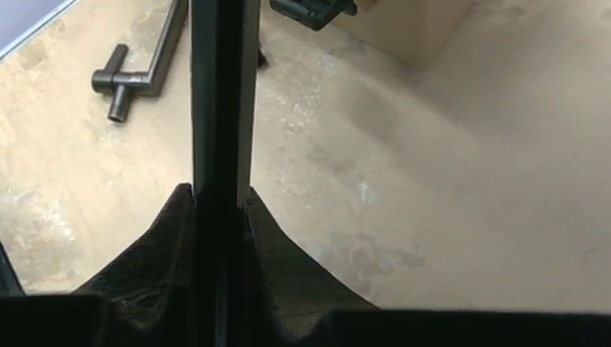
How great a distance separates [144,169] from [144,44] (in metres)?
0.181

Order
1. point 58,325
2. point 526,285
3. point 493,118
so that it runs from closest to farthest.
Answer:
point 58,325 → point 526,285 → point 493,118

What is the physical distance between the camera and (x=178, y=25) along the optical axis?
2.282 ft

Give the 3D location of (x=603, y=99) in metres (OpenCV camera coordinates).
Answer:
(0.275, -0.070, 0.569)

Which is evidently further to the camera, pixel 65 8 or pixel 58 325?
pixel 65 8

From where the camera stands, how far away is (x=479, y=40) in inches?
24.37

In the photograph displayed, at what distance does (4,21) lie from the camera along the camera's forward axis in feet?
2.558

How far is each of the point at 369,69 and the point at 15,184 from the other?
1.446ft

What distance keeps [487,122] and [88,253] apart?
1.419ft

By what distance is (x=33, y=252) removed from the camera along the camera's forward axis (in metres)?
0.615

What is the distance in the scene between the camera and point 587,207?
0.532 meters

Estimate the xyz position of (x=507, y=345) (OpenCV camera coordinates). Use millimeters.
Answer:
(12, 10, 36)

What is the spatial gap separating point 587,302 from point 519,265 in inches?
2.18

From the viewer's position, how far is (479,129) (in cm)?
57.9

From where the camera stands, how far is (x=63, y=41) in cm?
73.9

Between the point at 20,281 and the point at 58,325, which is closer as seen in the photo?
the point at 58,325

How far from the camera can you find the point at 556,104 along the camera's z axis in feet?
1.885

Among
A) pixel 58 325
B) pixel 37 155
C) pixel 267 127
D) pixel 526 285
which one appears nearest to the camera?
pixel 58 325

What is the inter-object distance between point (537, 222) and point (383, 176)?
13.8 centimetres

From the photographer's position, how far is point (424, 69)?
616 millimetres

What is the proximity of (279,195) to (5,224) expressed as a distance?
330 mm

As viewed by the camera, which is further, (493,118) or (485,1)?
(485,1)

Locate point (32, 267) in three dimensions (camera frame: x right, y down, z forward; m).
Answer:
(-0.303, 0.104, 0.608)
